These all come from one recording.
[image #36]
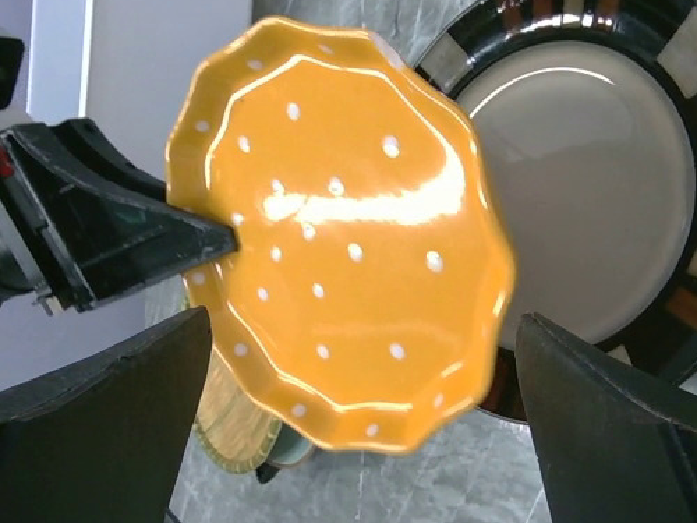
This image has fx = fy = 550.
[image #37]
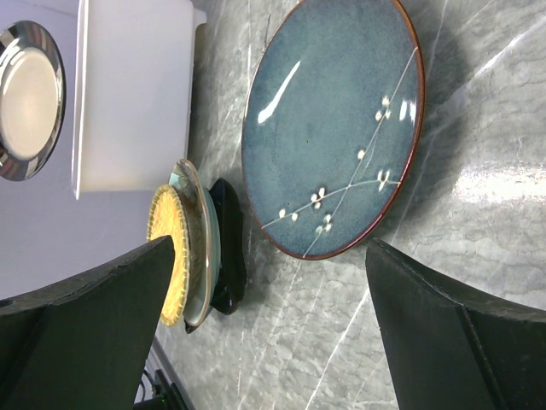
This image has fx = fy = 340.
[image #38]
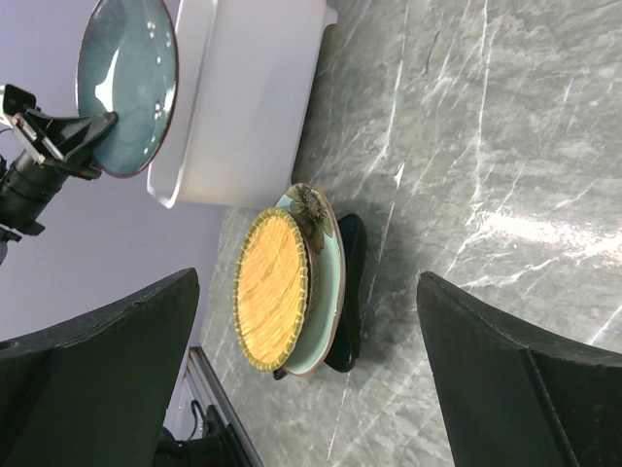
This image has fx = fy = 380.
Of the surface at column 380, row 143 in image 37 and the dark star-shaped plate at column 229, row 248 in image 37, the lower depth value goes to the surface at column 380, row 143 in image 37.
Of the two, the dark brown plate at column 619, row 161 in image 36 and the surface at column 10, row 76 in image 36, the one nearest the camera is the dark brown plate at column 619, row 161 in image 36.
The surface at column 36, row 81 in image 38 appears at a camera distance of 65.9 cm.
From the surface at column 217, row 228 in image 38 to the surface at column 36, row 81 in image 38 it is 41.3 cm.
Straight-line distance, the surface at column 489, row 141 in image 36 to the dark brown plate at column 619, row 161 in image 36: 7.8 cm.
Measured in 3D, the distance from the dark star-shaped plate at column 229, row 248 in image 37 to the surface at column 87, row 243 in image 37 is 56.3 cm.
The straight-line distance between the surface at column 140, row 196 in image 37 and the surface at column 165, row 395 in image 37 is 45.1 cm.
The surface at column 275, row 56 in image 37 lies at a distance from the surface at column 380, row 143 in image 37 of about 15.1 cm.
